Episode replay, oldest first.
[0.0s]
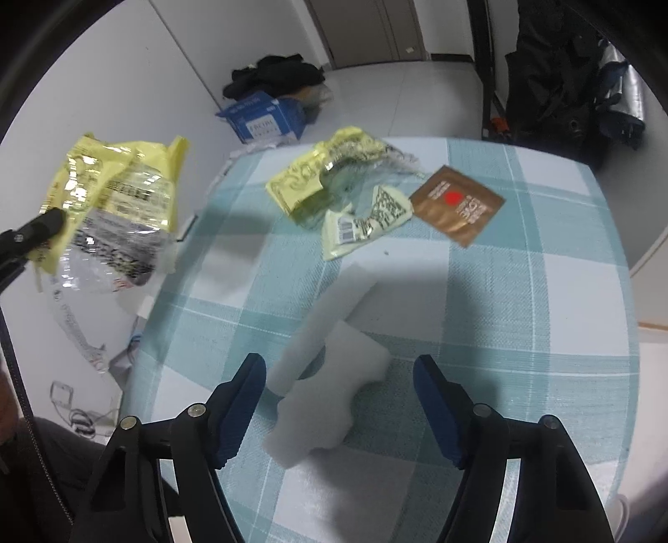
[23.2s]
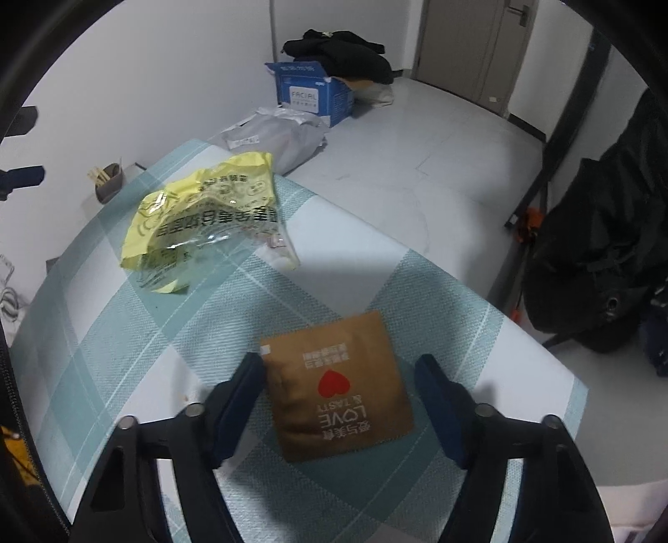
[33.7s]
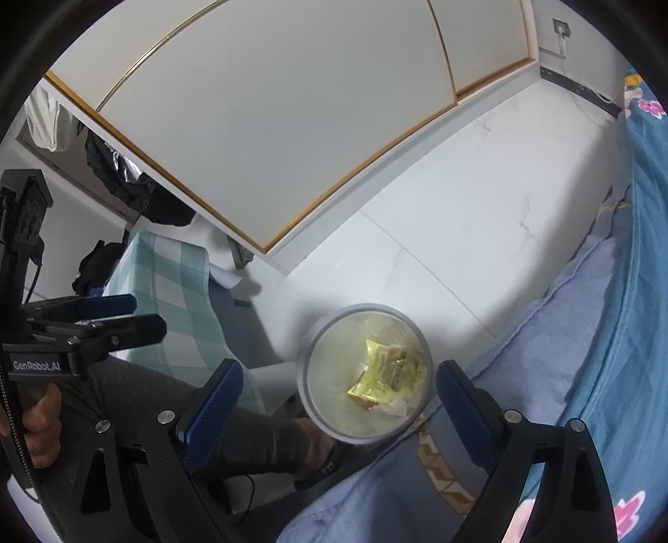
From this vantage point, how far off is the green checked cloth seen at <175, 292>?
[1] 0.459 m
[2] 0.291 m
[1] 0.459 m
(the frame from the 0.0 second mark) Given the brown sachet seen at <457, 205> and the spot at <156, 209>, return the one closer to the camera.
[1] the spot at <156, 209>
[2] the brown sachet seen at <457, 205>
[1] the spot at <156, 209>
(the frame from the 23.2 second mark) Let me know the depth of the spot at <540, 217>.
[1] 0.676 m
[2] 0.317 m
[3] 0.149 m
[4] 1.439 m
[1] 0.676 m
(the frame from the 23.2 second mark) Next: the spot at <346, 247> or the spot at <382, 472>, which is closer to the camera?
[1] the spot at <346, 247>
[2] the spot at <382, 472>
[2] the spot at <382, 472>
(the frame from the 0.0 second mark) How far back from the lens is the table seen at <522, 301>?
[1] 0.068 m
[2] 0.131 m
[2] 0.131 m
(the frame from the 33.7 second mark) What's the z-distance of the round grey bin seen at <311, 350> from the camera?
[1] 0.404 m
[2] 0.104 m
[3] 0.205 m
[1] 0.404 m
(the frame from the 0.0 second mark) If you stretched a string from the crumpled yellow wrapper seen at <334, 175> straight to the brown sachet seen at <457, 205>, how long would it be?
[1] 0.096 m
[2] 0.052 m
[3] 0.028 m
[1] 0.096 m
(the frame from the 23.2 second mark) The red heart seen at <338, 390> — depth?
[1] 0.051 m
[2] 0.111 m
[2] 0.111 m
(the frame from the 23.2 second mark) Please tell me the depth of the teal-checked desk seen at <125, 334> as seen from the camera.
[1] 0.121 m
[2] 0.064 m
[1] 0.121 m
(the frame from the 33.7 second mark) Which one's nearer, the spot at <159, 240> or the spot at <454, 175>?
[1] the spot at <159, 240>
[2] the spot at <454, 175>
[1] the spot at <159, 240>
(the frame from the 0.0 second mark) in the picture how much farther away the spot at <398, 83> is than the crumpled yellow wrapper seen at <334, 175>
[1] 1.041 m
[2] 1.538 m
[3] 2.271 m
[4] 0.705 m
[1] 1.041 m
